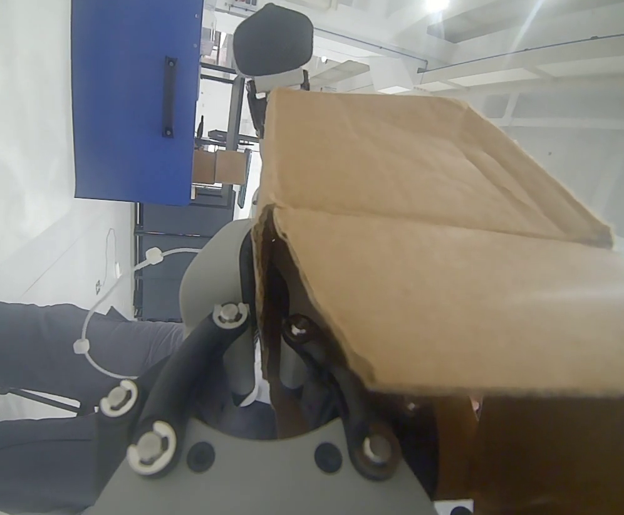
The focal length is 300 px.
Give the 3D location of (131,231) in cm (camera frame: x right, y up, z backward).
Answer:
(-266.5, 38.4, -411.5)

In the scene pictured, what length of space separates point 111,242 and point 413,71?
236.42 inches

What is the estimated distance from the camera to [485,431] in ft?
0.275

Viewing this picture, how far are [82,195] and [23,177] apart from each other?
0.225m

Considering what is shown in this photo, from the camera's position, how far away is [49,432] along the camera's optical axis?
486 mm

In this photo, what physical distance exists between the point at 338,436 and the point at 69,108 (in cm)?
54.4

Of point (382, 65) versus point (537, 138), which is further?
point (382, 65)

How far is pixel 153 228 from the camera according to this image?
13.350 ft

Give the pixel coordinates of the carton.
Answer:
(442,269)

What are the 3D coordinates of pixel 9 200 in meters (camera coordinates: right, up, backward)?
(-0.302, 0.057, -0.251)

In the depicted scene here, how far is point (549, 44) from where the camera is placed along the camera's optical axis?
4.067 metres

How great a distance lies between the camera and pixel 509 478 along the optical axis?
3.28 inches

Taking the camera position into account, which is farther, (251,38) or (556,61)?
(556,61)

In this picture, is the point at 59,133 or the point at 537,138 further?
the point at 537,138

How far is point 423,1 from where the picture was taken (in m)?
4.829

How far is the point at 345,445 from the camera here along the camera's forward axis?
6.4cm

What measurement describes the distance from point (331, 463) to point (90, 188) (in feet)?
1.973

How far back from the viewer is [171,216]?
4.026m
